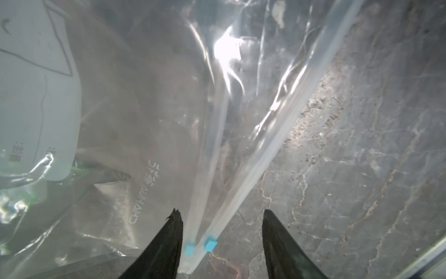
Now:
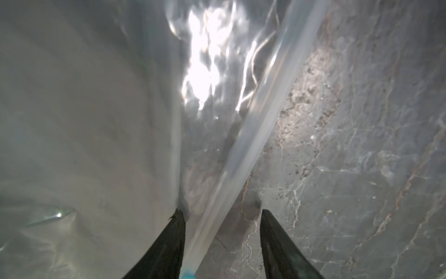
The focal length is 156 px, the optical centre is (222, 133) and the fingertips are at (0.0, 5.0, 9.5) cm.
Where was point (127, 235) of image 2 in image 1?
[167, 200]
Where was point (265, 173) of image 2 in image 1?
[283, 158]
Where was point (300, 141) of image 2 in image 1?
[311, 136]
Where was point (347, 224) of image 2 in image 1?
[343, 206]
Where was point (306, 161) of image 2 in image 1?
[314, 152]
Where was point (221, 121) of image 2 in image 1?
[256, 116]
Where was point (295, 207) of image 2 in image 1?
[302, 189]
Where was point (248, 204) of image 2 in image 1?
[266, 183]
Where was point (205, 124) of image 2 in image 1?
[243, 118]
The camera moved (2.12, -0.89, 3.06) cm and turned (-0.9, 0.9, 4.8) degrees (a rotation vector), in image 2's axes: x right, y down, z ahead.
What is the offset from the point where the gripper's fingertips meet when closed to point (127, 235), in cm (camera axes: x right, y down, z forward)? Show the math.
Match in image 1: (167, 200)
Lens distortion: small
Corrected for the turn = (167, 200) rotated by (0.9, -0.9, -4.8) degrees = (170, 202)
Parallax in x = 170 - 127 = 43 px
Pixels from centre = 170 - 222 = -52 px
Depth = (focal length · move right - pixels from centre · move ahead) / parallax = (156 · 2.12 - (-52) · 3.06) / 43 = (330.72 - (-159.12)) / 43 = 489.84 / 43 = 11.4 cm
Right of the camera ≈ -7.0 cm
Down from the camera ≈ 7.0 cm
Offset = (right, down, depth) - fingertips = (-7.0, 7.0, 11.4) - (0.0, 5.0, 9.5) = (-7.0, 2.0, 1.9) cm
Would the fingertips close on that exact spot? no
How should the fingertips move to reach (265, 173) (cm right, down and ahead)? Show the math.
Match in image 1: (283, 158)
Lens distortion: small, but non-square pixels can throw off triangulation
Estimated depth ≈ 9.1 cm
Right of the camera = (x - centre x) · depth / focal length = (265 - 222) · 9.1 / 156 = 2.5 cm
Down from the camera = (y - centre y) · depth / focal length = (173 - 133) · 9.1 / 156 = 2.3 cm
Offset = (right, down, depth) - fingertips = (2.5, 2.3, 9.1) - (0.0, 5.0, 9.5) = (2.5, -2.7, -0.4) cm
Would the fingertips close on that exact spot? no
